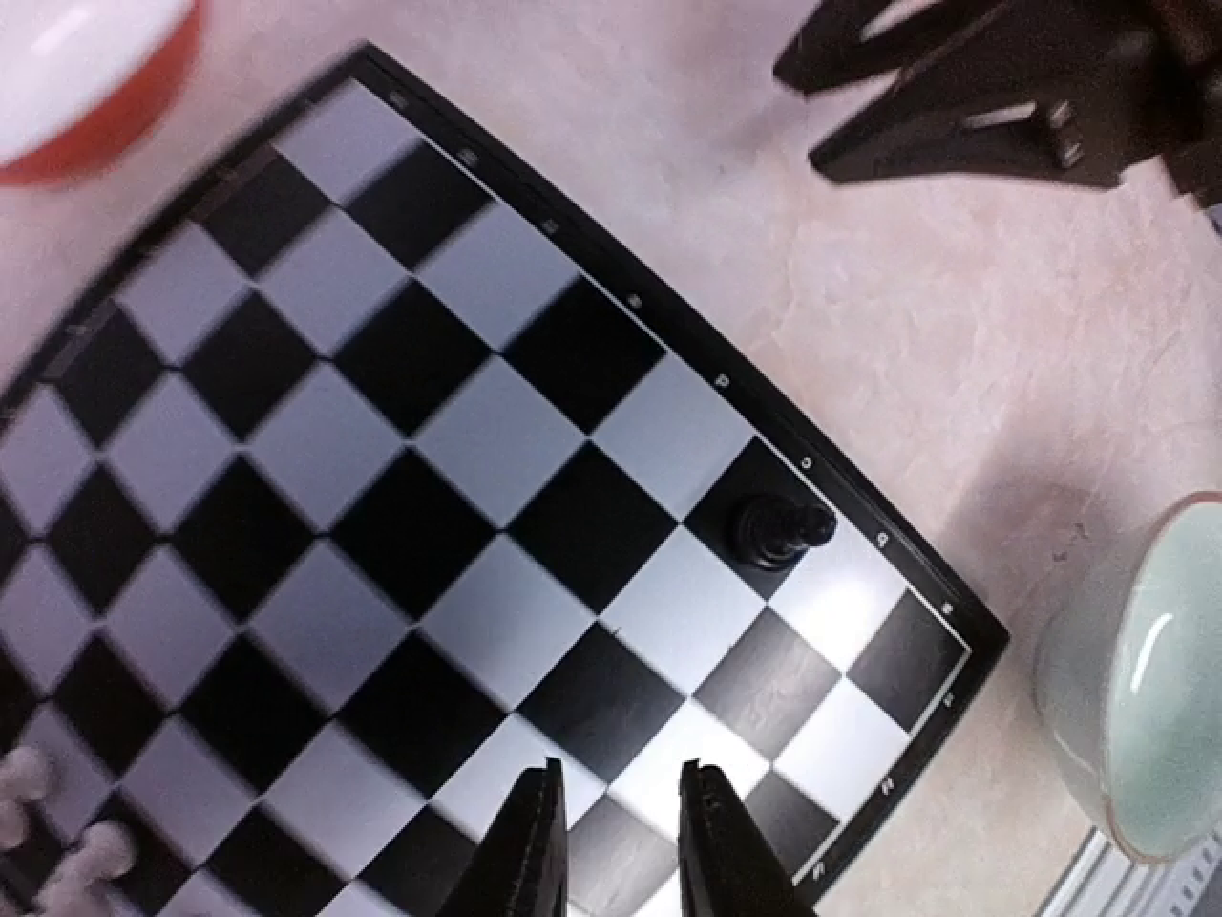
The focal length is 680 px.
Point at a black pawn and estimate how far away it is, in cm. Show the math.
Location: (774, 530)
Edges: (732, 525), (825, 542)
Apparent span = sqrt((825 - 732)**2 + (542 - 525)**2) = 95 px
True span ~ 2.5 cm
Distance = focal length * true span / apparent span = 680 * 2.5 / 95 = 17.9 cm
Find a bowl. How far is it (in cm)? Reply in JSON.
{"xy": [1152, 753], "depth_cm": 17.5}
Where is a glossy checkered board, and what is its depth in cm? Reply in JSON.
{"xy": [379, 467], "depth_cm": 15.9}
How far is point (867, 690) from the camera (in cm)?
17.2
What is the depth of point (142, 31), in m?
0.146
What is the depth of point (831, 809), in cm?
16.6
